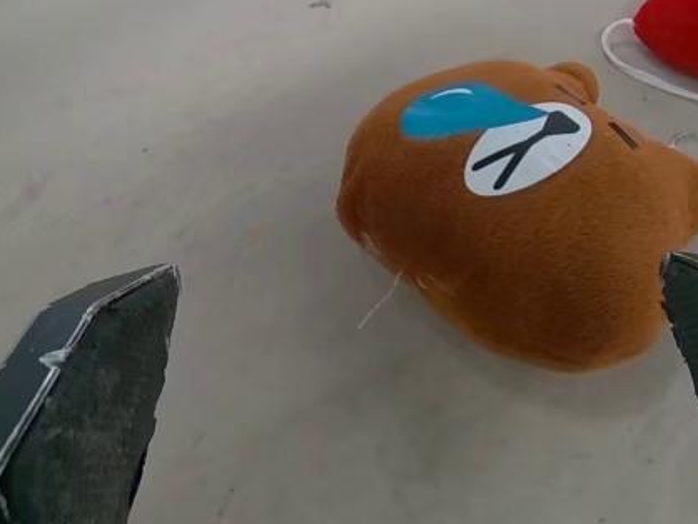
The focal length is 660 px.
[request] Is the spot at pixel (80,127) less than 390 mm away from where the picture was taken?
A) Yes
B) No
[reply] A) Yes
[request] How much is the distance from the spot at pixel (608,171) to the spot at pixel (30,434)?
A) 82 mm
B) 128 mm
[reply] B) 128 mm
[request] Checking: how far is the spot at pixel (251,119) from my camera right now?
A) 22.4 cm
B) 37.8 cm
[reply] A) 22.4 cm
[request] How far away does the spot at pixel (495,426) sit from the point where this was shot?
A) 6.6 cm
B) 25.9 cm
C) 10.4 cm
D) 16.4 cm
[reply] D) 16.4 cm
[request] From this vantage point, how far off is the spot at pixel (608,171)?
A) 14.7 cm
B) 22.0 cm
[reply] A) 14.7 cm
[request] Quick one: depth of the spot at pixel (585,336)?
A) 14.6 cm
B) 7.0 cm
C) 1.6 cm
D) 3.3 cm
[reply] A) 14.6 cm
